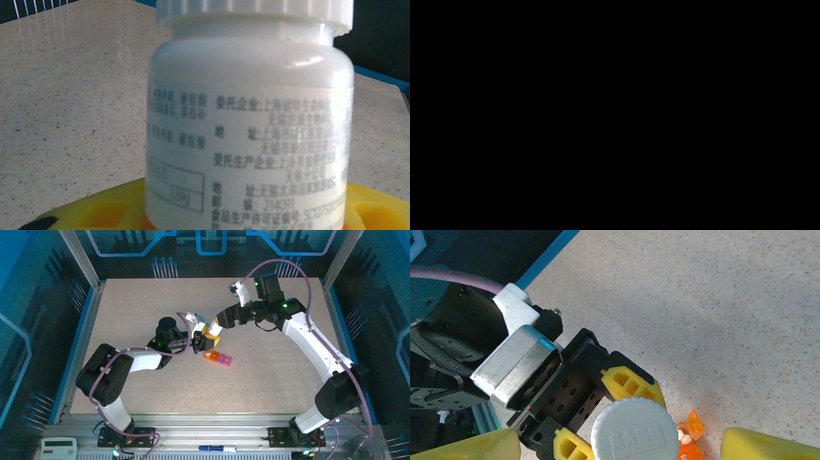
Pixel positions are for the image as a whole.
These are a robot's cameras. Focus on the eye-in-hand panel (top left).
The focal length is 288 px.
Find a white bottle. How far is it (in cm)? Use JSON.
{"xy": [247, 151], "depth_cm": 4.5}
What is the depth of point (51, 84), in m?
0.375
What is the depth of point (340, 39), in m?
0.645
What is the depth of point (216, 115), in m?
0.045
